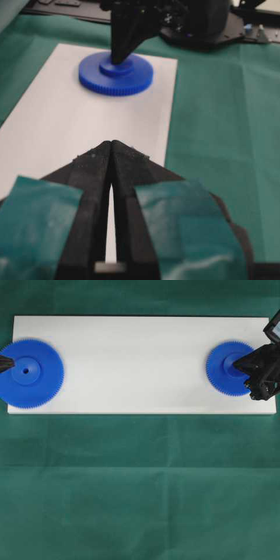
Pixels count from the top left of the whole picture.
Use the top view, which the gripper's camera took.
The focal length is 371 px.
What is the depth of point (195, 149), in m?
0.450
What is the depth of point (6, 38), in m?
0.663
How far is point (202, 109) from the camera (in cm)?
51.7
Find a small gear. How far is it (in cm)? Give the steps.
Position in the image: (116, 79)
Edge pixels: (78, 70), (152, 78)
Size in the image = √((152 - 78)² + (78 - 70)²) = 74 px
Actual size ≈ 11.1 cm
Depth = focal length · actual size / size in the image = 371 · 11.1 / 74 = 55.6 cm
